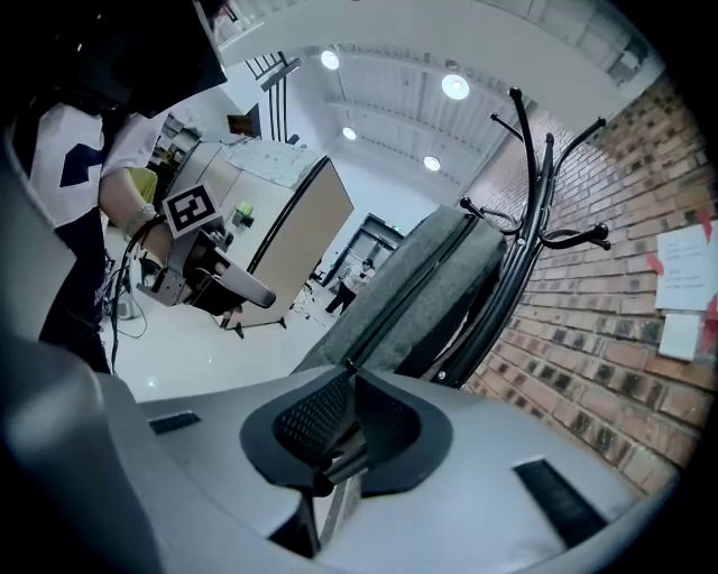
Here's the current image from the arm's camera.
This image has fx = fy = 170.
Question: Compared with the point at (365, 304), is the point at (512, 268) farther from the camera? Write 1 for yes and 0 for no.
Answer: 1

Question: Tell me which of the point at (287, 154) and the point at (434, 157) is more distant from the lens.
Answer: The point at (434, 157).

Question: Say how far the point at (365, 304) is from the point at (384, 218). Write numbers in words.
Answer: Two hundred sixteen inches.

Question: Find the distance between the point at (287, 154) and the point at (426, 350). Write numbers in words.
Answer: Sixty-nine inches.

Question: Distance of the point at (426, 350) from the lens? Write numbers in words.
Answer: Six inches.

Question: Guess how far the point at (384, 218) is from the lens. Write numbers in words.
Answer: Two hundred one inches.

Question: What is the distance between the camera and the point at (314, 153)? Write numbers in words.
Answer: Forty-six inches.

